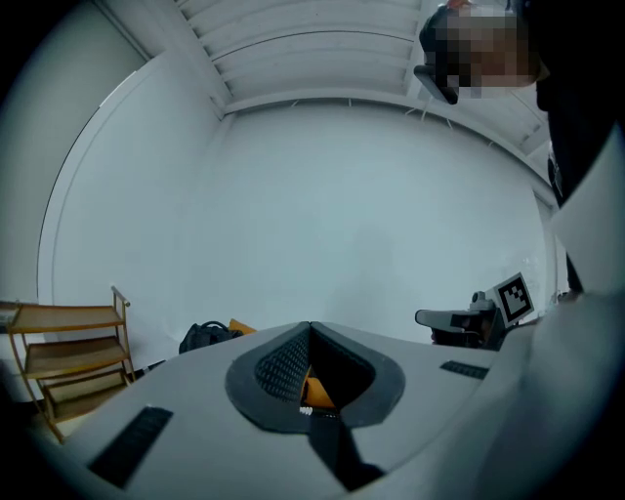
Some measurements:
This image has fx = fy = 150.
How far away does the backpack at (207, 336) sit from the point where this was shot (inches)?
Depth: 21.1 inches.
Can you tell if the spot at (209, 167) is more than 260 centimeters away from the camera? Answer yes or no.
no
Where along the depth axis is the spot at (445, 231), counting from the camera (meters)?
0.852 meters.
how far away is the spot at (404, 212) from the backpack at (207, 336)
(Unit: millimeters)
Just about 1359 millimeters.
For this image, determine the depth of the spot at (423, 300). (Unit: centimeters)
It's about 80.7 centimeters away.
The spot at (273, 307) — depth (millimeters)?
The camera is 902 millimeters from the spot at (273, 307).
